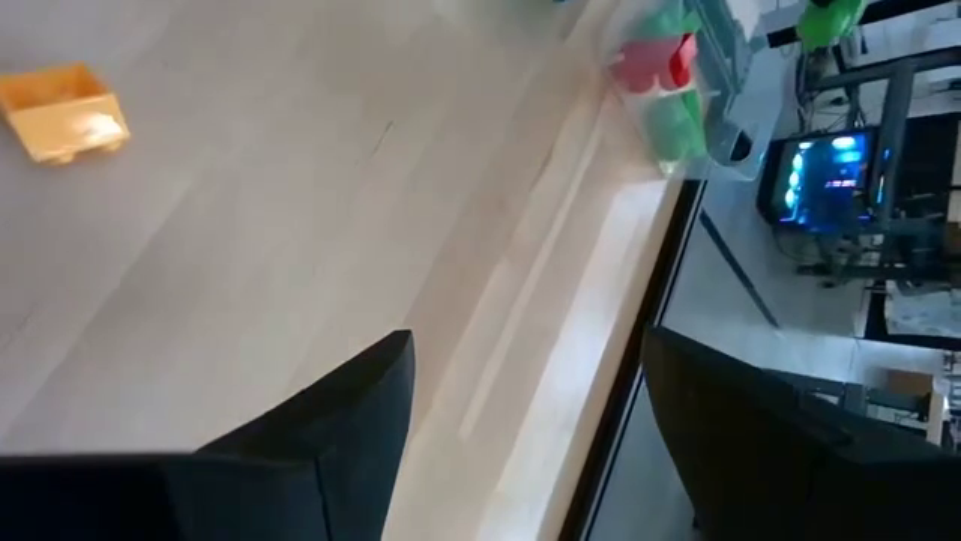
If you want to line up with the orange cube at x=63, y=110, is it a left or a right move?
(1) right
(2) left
2
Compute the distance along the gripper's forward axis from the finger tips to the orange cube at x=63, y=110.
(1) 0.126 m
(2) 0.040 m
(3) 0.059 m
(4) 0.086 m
4
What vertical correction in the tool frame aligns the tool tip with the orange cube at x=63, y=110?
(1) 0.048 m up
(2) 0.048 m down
1
